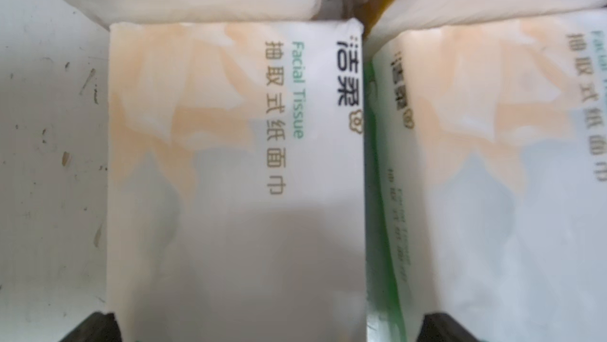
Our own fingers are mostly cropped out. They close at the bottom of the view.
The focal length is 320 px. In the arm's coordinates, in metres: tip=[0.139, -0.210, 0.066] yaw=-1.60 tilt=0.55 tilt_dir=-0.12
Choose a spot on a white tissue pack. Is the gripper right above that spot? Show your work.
White tissue pack: pixel (238, 287)
Spot straight below the gripper: (269, 322)
Offset right in the picture ≈ -0.009 m
Offset up in the picture ≈ 0.010 m
Picture right, in the arm's axes = (cos(yaw), sin(yaw)) = (cos(-1.60), sin(-1.60)) = (-0.029, -1.000)
Picture up, in the arm's axes = (-sin(yaw), cos(yaw)) = (1.000, -0.029)
Move = offset right × picture right + offset up × picture up = -0.009 × (-0.029, -1.000) + 0.010 × (1.000, -0.029) = (0.010, 0.009) m
Goal = tip + move = (0.139, -0.210) + (0.010, 0.009) = (0.149, -0.201) m
Length of the move = √(0.010² + 0.009²) = 0.013 m
Lined up (within 0.02 m)? 0.013 < 0.02, so yes
